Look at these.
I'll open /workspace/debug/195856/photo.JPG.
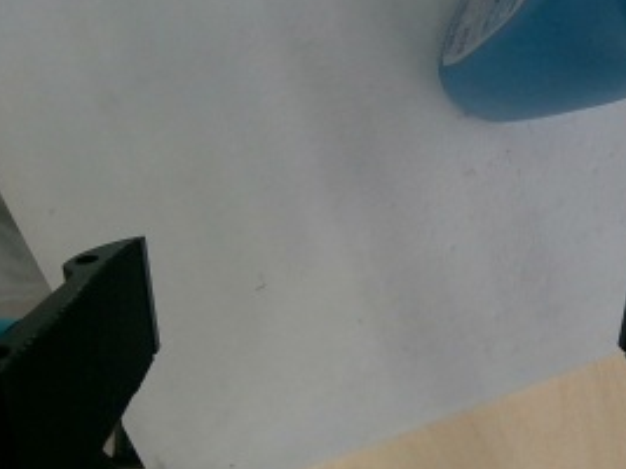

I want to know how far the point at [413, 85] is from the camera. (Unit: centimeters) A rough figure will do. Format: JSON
{"answer_cm": 24}
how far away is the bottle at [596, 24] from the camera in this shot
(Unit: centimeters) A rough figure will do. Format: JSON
{"answer_cm": 10}
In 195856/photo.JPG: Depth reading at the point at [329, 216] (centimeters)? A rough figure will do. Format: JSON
{"answer_cm": 25}
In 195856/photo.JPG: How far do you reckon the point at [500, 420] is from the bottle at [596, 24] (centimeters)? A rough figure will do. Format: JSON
{"answer_cm": 23}
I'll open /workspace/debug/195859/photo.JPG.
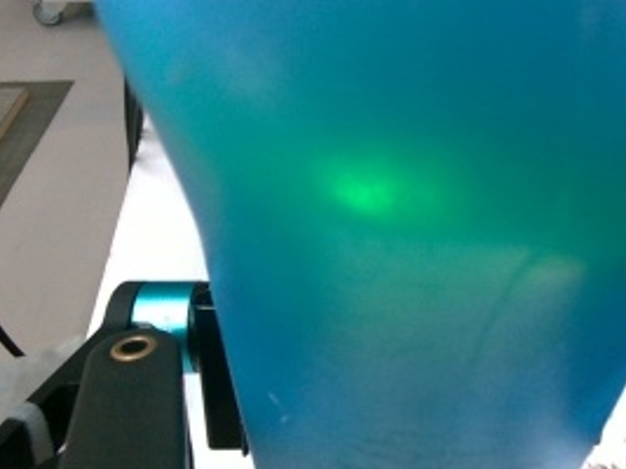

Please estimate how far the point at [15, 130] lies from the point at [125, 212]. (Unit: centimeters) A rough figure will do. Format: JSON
{"answer_cm": 162}
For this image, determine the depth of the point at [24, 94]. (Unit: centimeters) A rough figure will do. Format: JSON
{"answer_cm": 181}
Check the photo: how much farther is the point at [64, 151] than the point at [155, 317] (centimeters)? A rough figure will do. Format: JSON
{"answer_cm": 151}
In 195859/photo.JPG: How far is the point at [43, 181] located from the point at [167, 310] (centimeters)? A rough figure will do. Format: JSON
{"answer_cm": 162}
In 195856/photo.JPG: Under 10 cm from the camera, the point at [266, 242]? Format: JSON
{"answer": false}
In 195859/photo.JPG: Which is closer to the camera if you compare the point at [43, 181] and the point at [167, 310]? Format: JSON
{"answer": "point at [167, 310]"}
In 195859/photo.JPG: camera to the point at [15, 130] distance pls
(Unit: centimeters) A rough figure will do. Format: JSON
{"answer_cm": 169}
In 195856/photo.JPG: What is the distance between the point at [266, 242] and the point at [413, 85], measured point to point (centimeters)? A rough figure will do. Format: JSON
{"answer_cm": 10}
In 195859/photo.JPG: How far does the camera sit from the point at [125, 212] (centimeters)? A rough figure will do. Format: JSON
{"answer_cm": 34}
